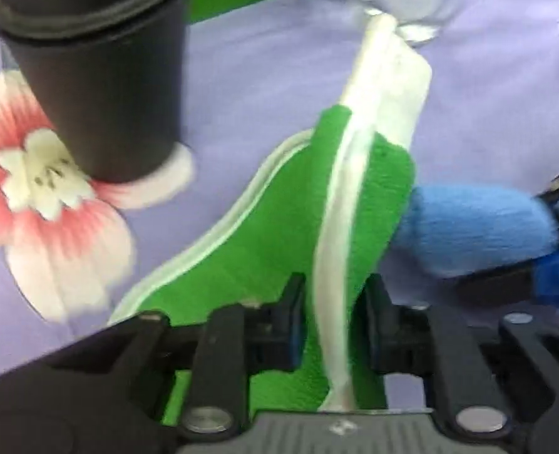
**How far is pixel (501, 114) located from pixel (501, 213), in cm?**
13.1 centimeters.

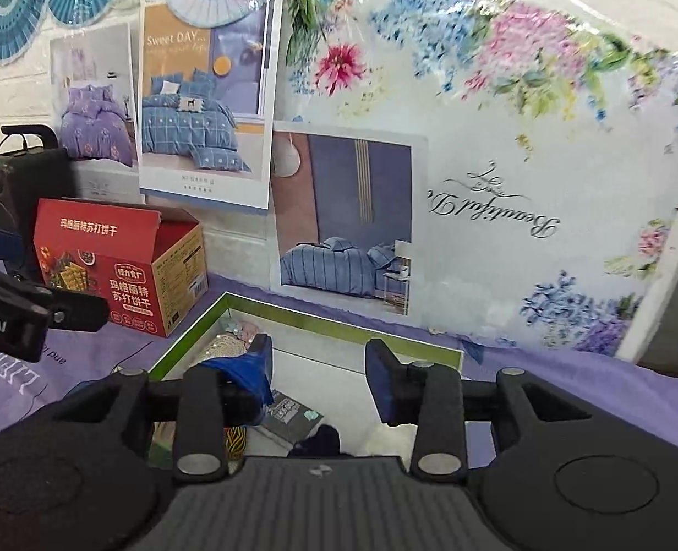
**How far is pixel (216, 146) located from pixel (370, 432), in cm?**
37.0 centimeters.

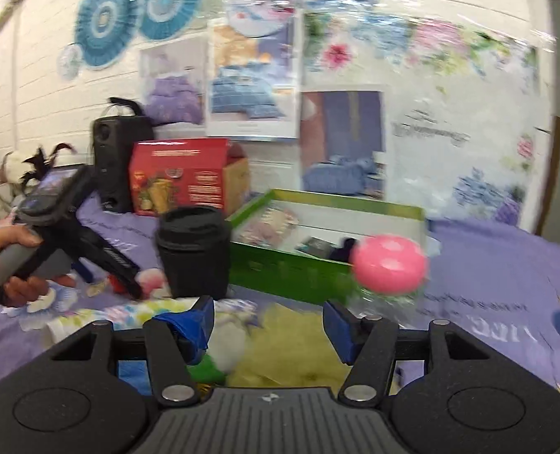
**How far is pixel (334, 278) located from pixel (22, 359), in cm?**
38.0 centimeters.

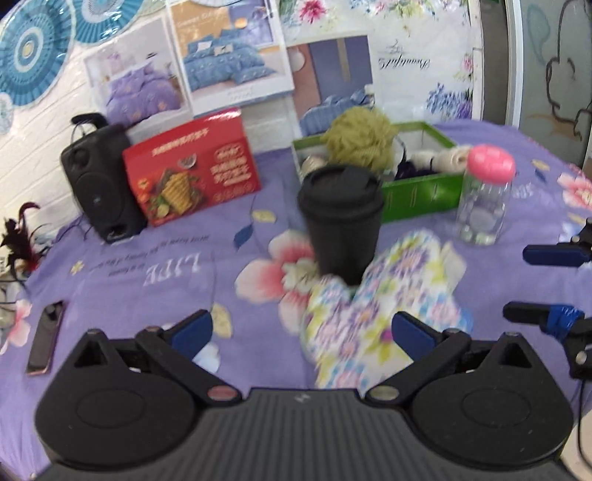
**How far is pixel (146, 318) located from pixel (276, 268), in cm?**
19.1 centimeters.

